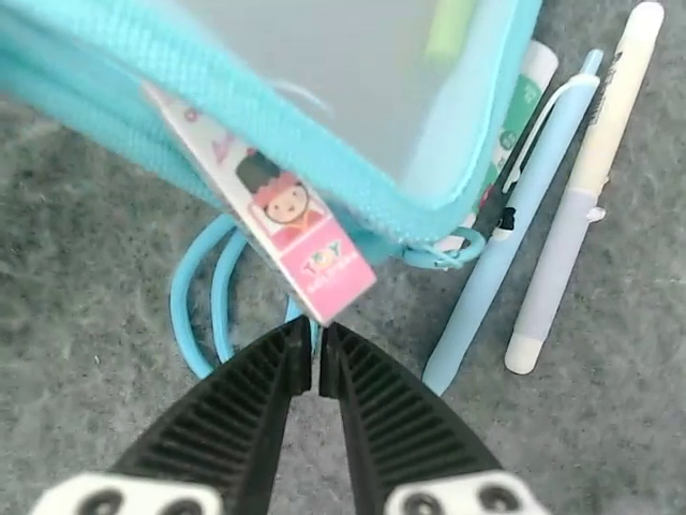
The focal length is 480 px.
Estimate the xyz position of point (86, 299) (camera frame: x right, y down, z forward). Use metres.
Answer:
(-0.094, 0.015, 0.170)

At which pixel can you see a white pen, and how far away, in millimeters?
(584,182), 178 millimeters

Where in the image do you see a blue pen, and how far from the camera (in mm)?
(483, 278), 178 mm

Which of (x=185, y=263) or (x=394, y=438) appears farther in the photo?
(x=185, y=263)

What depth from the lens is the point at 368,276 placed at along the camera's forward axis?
0.110 metres

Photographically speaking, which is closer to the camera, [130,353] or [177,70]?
[177,70]

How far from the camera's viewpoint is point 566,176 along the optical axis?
18.7 cm

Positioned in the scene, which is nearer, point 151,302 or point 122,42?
point 122,42

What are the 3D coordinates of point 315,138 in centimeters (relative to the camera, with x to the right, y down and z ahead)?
(-0.8, -2.4, 9.9)

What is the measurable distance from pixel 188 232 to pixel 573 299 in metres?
0.150

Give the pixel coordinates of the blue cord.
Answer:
(221, 300)

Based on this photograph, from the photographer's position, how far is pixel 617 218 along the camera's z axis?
0.191m

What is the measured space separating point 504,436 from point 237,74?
0.168 meters

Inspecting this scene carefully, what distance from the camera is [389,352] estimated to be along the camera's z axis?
0.602 feet

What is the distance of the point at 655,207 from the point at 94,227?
0.211 m

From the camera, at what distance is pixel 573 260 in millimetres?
180

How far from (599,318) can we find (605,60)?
10.0 cm

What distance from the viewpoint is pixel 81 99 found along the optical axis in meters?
0.117

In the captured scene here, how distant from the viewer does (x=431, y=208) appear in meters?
0.112

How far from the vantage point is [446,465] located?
0.084m
